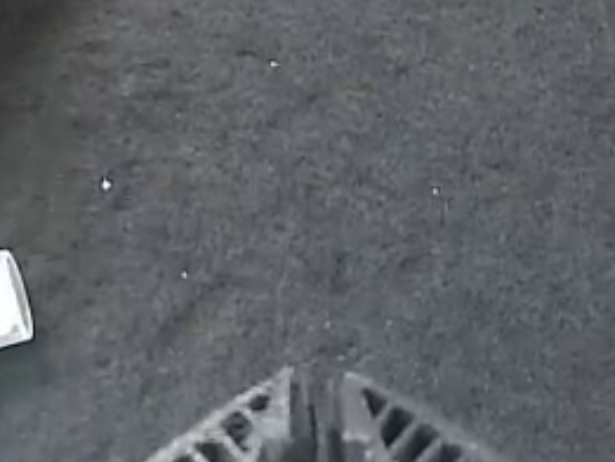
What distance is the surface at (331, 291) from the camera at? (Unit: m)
roughly 0.254 metres
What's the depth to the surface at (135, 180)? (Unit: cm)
roughly 27.0 centimetres
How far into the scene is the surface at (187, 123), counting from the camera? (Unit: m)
roughly 0.277 metres
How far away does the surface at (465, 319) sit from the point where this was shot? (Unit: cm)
roughly 24.8 centimetres
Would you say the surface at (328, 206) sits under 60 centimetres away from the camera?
yes
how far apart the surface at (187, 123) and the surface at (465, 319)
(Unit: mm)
roughly 88 millimetres
